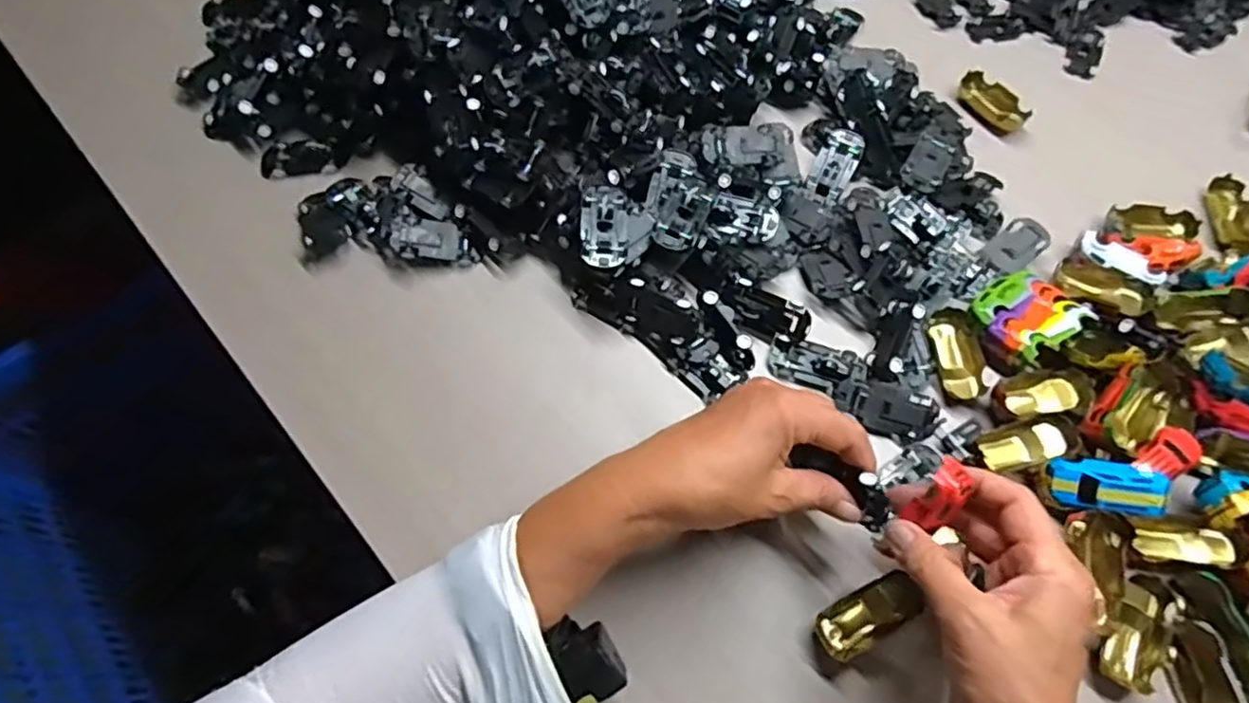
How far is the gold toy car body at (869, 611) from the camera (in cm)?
38.9
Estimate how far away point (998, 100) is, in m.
0.559
